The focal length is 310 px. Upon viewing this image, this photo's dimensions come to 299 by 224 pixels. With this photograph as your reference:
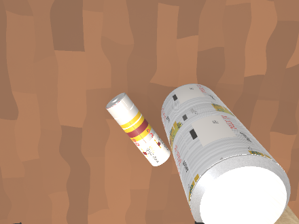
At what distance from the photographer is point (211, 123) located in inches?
7.56

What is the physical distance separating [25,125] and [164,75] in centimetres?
13.1

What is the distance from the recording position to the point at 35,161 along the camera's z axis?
28.9cm

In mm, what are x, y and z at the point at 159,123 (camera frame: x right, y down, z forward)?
(9, 10, 286)

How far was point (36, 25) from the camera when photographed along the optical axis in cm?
24.6

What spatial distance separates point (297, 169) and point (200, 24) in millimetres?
180

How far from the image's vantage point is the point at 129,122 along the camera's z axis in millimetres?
261

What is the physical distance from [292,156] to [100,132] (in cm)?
19.1

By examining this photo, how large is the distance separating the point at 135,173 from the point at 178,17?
0.491ft

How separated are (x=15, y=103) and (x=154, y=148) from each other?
126mm

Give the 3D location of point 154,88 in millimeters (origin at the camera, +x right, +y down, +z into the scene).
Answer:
(4, -20, 274)

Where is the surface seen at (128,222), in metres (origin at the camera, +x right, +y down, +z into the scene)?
(-0.022, 0.116, 0.325)

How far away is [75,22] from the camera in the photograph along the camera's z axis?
0.814 feet

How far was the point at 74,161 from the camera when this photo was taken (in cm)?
29.3

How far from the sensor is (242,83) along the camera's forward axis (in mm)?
279

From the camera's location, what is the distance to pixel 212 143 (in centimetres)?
17.1

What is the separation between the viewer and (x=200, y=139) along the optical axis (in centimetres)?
18.1
